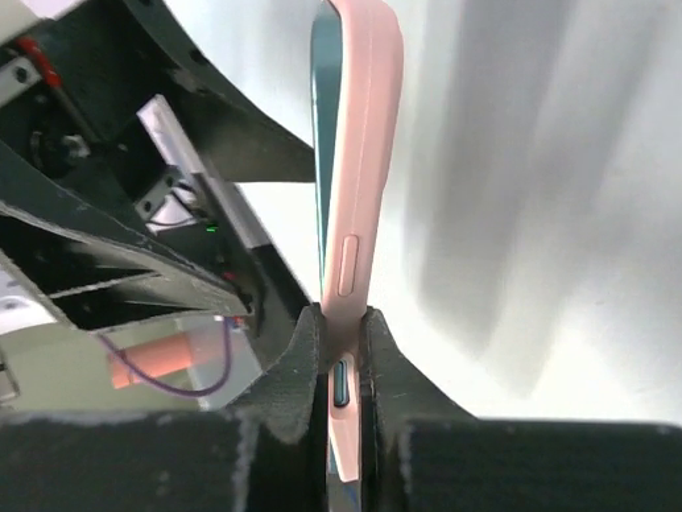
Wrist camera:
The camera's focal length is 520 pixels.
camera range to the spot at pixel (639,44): 13.0cm
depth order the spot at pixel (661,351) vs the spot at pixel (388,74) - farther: the spot at pixel (661,351)
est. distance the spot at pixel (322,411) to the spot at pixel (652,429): 5.0cm
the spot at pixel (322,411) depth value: 7.7cm
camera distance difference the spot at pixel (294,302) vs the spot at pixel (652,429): 38.4cm
